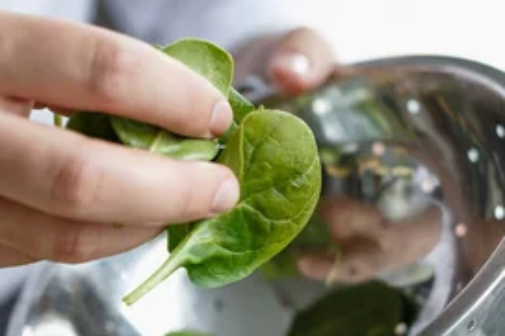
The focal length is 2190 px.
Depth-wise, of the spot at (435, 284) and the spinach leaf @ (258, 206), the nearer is the spinach leaf @ (258, 206).
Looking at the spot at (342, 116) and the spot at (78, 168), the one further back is the spot at (342, 116).
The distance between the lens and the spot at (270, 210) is 69 centimeters.
